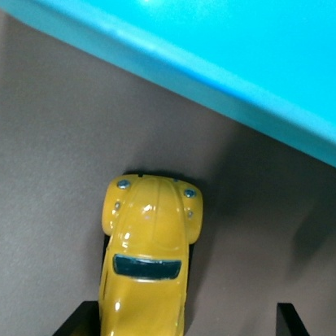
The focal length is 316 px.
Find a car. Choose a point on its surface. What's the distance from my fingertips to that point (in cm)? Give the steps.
Where the fingertips would meet: pixel (191, 311), depth ≈ 16.4 cm
Car: pixel (148, 272), depth ≈ 14.1 cm
Ahead = object depth − fingertip depth = 14.1 − 16.4 = -2.3 cm
Right of the fingertips ≈ -1.8 cm
Down from the fingertips ≈ -2.5 cm
Total distance = √(ahead² + right² + down²) = √((-2.3)² + (-1.8)² + (-2.5)²) = 3.8 cm
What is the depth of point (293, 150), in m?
0.17
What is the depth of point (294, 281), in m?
0.19
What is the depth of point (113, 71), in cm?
15.3
